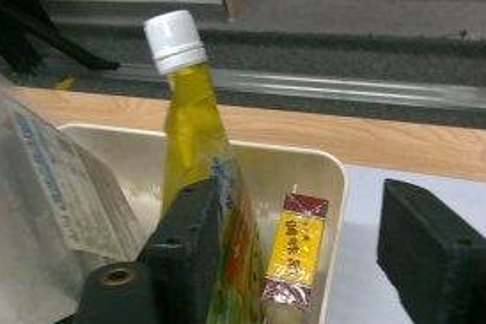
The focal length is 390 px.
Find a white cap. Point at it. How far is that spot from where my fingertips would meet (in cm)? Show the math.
Where the fingertips would meet: at (297, 213), depth ≈ 11.2 cm
White cap: at (174, 43), depth ≈ 14.9 cm
Forward = object depth − fingertip depth = 14.9 − 11.2 = 3.7 cm
Right of the fingertips ≈ -4.5 cm
Down from the fingertips ≈ -6.3 cm
Straight-line distance = √(forward² + right² + down²) = √(3.7² + (-4.5)² + (-6.3)²) = 8.6 cm
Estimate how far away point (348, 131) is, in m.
0.40
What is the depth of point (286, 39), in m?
1.34
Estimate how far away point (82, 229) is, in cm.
19.0
